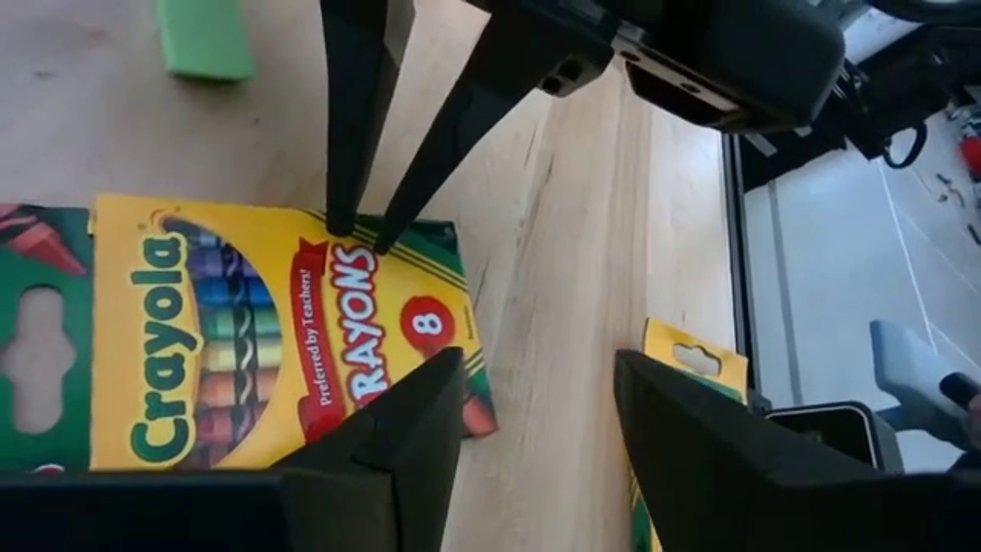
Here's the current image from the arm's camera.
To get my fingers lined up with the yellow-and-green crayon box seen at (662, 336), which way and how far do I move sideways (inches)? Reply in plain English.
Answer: 2.5 inches to the right to line up with the yellow-and-green crayon box seen at (662, 336).
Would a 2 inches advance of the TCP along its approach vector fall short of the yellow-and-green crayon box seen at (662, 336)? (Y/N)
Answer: Y.
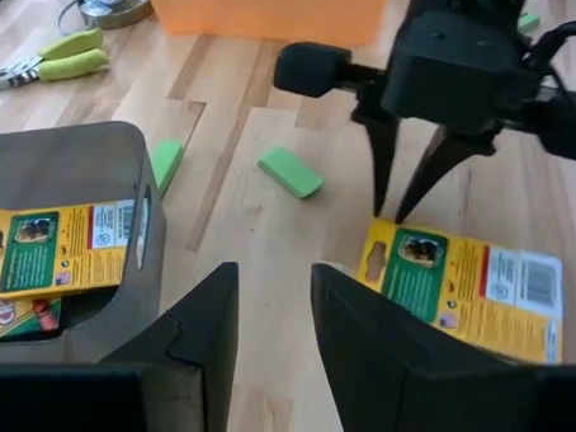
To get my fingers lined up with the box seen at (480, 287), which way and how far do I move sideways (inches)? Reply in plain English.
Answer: 5.4 inches to the right to line up with the box seen at (480, 287).
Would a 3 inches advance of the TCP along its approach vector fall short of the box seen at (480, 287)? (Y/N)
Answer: Y.
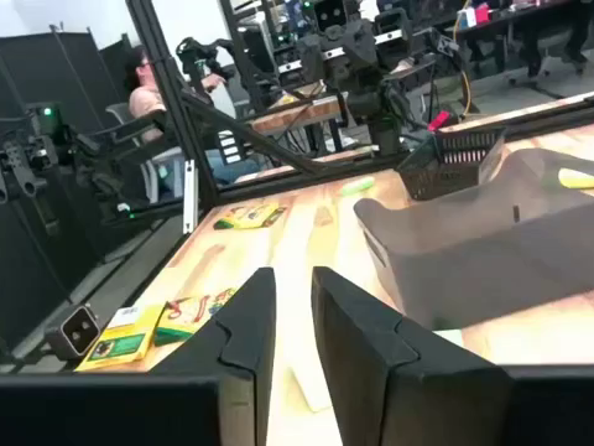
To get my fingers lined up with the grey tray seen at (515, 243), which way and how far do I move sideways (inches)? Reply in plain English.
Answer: 6.6 inches to the right to line up with the grey tray seen at (515, 243).
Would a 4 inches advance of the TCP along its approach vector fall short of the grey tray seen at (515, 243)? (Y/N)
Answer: Y.
